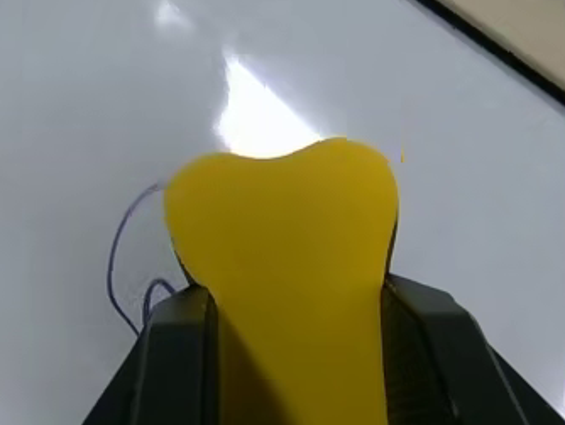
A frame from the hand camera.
[request] Measure how far the spot at (320, 254) and the spot at (369, 400) are from each other. (in centimetres)
[reply] 2.1 centimeters
[request] How far does the camera sit from the spot at (114, 292), in centimetres?
[reply] 16.9 centimeters
[request] Which has the lower depth value, the spot at (320, 254) or the spot at (504, 385)?
[reply] the spot at (504, 385)
[request] Find the depth of the spot at (523, 137). (in centimetres)
[reply] 16.4 centimeters
[request] Now determine: the spot at (369, 400) or the spot at (437, 51), which is farther from the camera?
[reply] the spot at (437, 51)
[request] How far does the spot at (367, 70) lie from the point of view of this shot, in centimetres?
[reply] 17.3 centimeters
